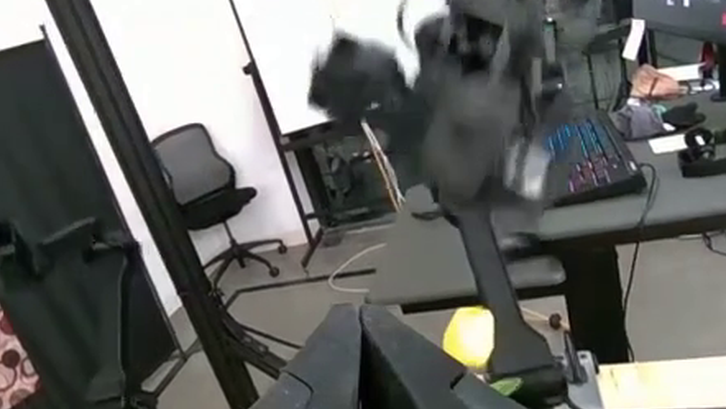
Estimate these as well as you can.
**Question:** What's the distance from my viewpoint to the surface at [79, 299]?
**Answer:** approximately 234.4cm

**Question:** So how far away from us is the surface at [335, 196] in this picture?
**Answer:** approximately 358.9cm

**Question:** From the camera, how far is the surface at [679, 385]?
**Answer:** approximately 70.4cm

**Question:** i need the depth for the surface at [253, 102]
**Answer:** approximately 338.1cm

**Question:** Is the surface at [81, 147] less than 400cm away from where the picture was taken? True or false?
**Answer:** true

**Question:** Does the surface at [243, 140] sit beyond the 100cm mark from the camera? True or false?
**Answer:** true

